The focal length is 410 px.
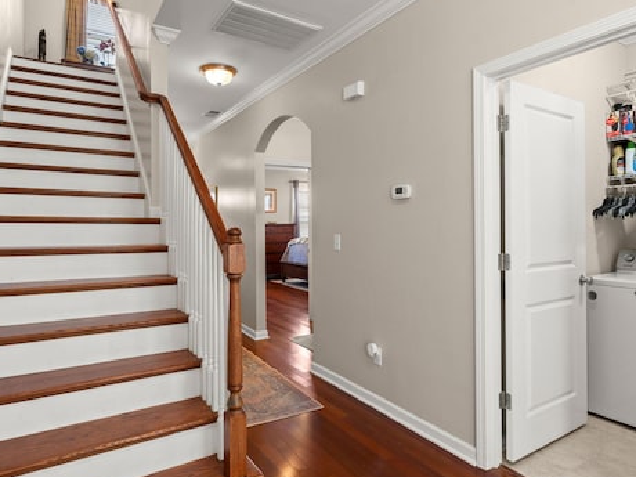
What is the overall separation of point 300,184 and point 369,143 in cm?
744

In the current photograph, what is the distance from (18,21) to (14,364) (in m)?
4.77

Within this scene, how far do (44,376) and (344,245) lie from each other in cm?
209

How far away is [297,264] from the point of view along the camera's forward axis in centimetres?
826

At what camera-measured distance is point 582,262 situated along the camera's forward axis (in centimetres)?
264

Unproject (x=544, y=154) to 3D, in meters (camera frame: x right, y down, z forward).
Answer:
(1.29, -0.48, 2.39)

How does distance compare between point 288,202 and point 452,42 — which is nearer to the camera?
point 452,42

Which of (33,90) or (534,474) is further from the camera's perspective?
(33,90)

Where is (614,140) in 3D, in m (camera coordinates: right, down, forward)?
(2.14, -0.71, 3.05)

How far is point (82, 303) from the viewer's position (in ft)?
7.11

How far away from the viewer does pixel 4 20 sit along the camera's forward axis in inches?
142

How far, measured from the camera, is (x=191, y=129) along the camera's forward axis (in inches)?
237

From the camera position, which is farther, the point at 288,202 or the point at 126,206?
the point at 288,202

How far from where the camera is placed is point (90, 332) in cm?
198

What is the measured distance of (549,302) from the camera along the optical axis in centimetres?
241

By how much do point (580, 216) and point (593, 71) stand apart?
1.15 m

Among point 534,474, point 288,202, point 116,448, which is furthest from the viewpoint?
point 288,202

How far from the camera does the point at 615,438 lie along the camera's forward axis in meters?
2.51

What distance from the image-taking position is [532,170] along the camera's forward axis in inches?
91.7

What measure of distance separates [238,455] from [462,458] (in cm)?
128

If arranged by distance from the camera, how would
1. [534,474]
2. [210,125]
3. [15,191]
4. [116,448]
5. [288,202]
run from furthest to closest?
1. [288,202]
2. [210,125]
3. [15,191]
4. [534,474]
5. [116,448]

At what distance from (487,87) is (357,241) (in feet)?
4.50

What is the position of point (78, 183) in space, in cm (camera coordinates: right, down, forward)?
(-171, -39, 292)
